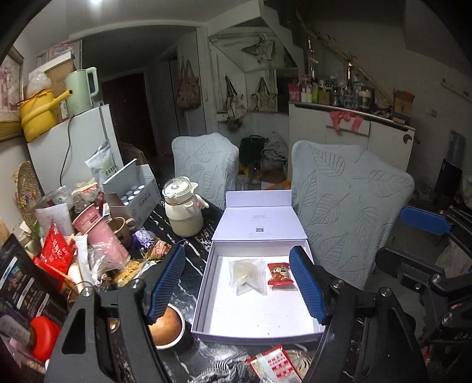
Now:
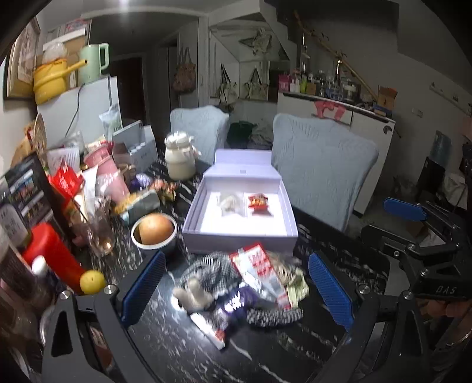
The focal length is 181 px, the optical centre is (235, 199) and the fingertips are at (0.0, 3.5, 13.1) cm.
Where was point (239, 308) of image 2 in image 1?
out of view
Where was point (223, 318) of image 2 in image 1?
out of view
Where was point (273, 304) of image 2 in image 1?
out of view
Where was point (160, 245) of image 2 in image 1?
[168, 346]
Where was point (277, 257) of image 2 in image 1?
[299, 351]
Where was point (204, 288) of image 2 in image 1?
out of view
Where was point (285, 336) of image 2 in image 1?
out of view
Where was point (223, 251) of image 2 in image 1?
[239, 347]
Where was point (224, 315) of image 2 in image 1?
out of view
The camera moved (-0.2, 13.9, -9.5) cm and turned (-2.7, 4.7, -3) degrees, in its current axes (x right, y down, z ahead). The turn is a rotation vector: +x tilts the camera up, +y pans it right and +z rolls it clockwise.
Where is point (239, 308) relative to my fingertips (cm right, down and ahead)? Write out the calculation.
Same point in image 1: out of view, so can't triangulate
Depth ≈ 21.8 cm
Right of the camera ≈ 0.6 cm
Down from the camera ≈ 15.1 cm
From the fingertips = (right, down, depth) − fingertips = (0.6, 15.1, 21.8) − (0.0, 3.5, 13.1) = (0.6, 11.6, 8.7) cm
Is that point where the fingertips would close? no
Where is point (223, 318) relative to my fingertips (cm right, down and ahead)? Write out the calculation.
Same point in image 1: out of view, so can't triangulate
Depth ≈ 20.9 cm
Right of the camera ≈ -1.6 cm
Down from the camera ≈ 16.3 cm
From the fingertips = (right, down, depth) − fingertips = (-1.6, 16.3, 20.9) − (0.0, 3.5, 13.1) = (-1.6, 12.8, 7.8) cm
Is that point where the fingertips would close? no
